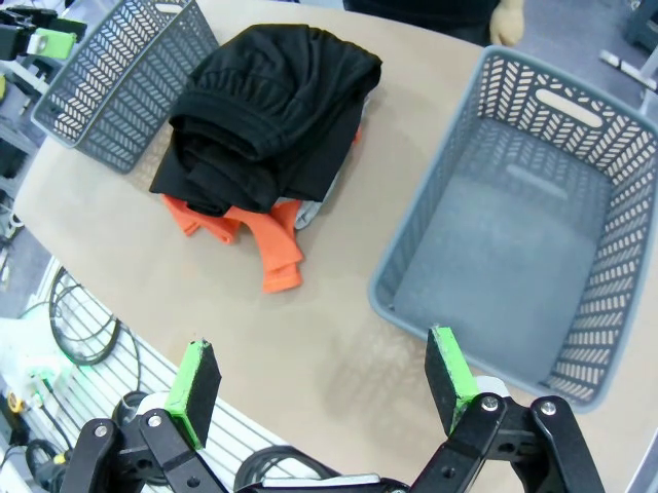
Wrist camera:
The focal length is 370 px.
Operator: depth of the spot at (377, 154)
Options: 78.0 centimeters | 45.3 centimeters
Robot: 45.3 centimeters
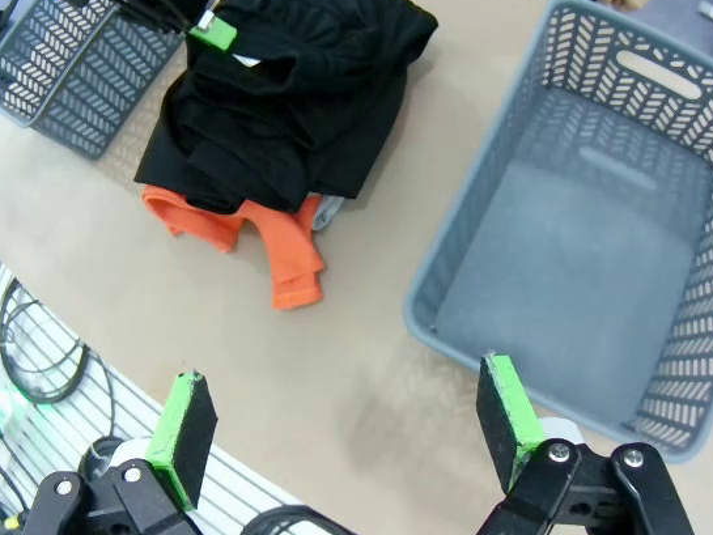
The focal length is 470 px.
Operator: depth of the spot at (355, 419)
Options: 18.9 centimeters | 40.5 centimeters | 4.1 centimeters | 8.9 centimeters
Robot: 40.5 centimeters
